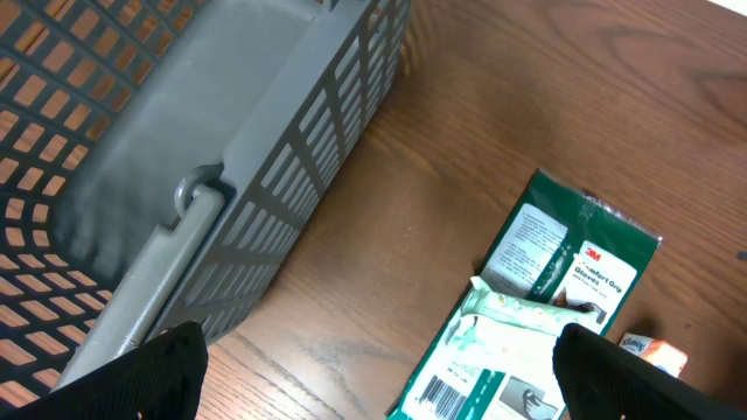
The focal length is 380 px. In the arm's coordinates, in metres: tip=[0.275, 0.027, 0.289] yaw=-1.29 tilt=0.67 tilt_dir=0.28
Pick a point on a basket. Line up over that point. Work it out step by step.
Basket: pixel (188, 105)
Where the gripper would land: (375, 307)
Offset right in the picture ~ -0.205 m
Offset up in the picture ~ 0.212 m
Picture right, in the arm's axes = (cos(yaw), sin(yaw)) = (cos(-1.29), sin(-1.29)) = (0.277, -0.961)
Picture up, in the arm's axes = (-sin(yaw), cos(yaw)) = (0.961, 0.277)
Move = offset right * picture right + offset up * picture up = -0.205 * (0.277, -0.961) + 0.212 * (0.961, 0.277) = (0.147, 0.256) m
Goal = tip + move = (0.275, 0.027) + (0.147, 0.256) = (0.422, 0.283) m
Length of the move = sqrt(0.147**2 + 0.256**2) = 0.295 m
Lined up already (within 0.02 m)? 0.295 >= 0.02, so no
